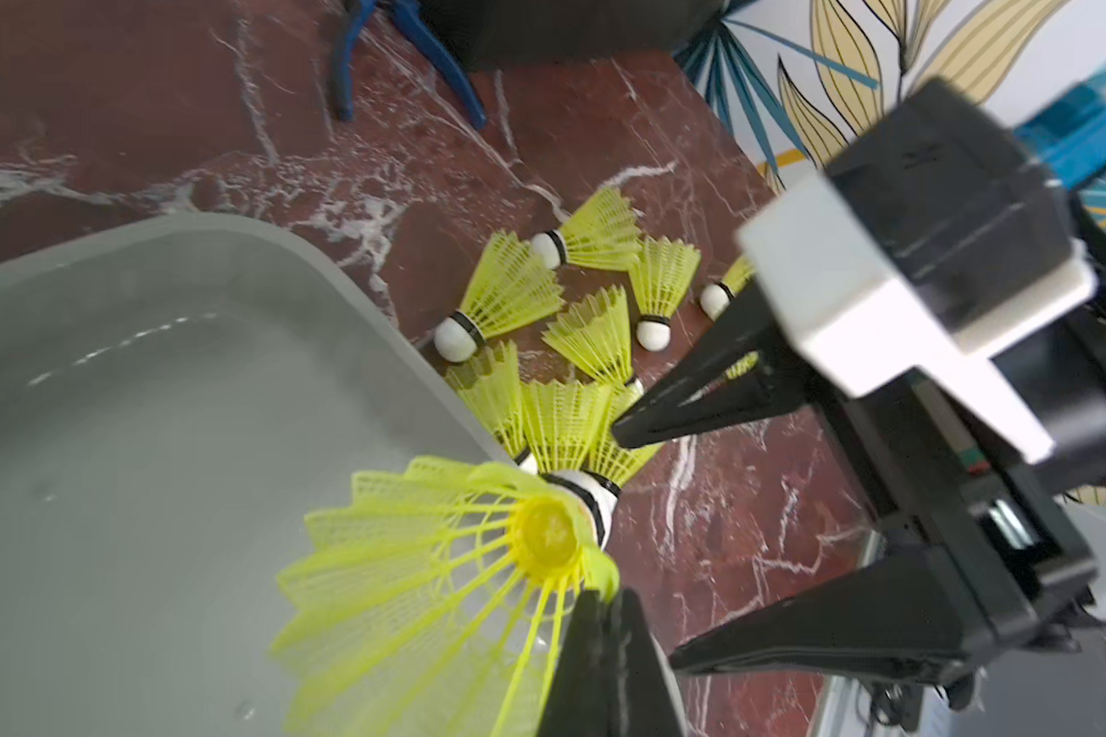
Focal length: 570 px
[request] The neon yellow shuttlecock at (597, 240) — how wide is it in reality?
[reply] 6.2 centimeters
